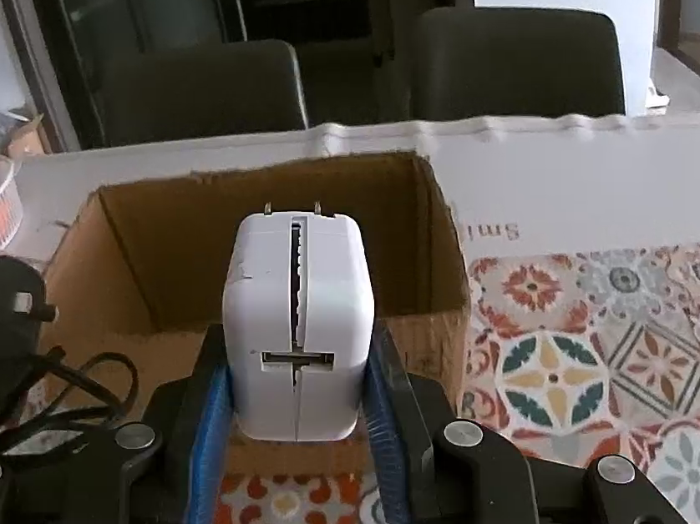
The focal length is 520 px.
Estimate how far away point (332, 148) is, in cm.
67.7
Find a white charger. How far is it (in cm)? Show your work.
Position in the image: (298, 303)
Endpoints: (224, 325), (372, 325)
Size in the image = 372 - 224 = 148 px
Physical size ~ 2.9 cm
Distance = focal length * physical size / size in the image = 520 * 2.9 / 148 = 10.2 cm
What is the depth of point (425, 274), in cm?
35.4
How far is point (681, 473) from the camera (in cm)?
23.2
